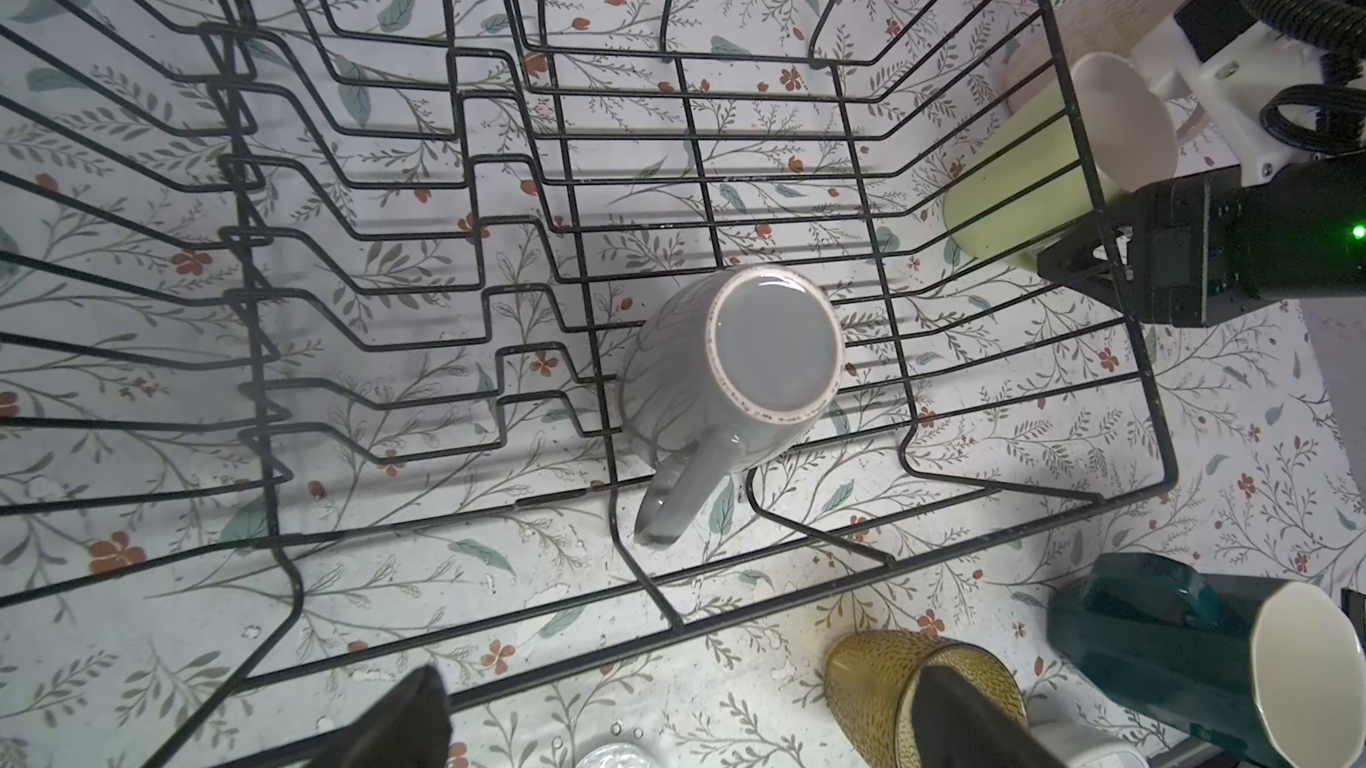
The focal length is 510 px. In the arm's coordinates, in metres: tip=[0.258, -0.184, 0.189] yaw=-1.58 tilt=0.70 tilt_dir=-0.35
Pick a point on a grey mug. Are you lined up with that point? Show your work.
Grey mug: pixel (728, 378)
Going straight down, the gripper lands at: (601, 574)
Offset right in the picture: about 0.026 m
Offset up in the picture: about 0.070 m
Picture right, in the arm's axes = (cos(yaw), sin(yaw)) = (cos(-1.58), sin(-1.58)) = (-0.009, -1.000)
Picture up, in the arm's axes = (-sin(yaw), cos(yaw)) = (1.000, -0.009)
Move = offset right * picture right + offset up * picture up = 0.026 * (-0.009, -1.000) + 0.070 * (1.000, -0.009) = (0.070, -0.027) m
New position = tip + move = (0.258, -0.184) + (0.070, -0.027) = (0.328, -0.211) m
Distance to move = sqrt(0.070^2 + (-0.027)^2) = 0.075 m
Lined up (within 0.02 m)? 0.075 >= 0.02, so no
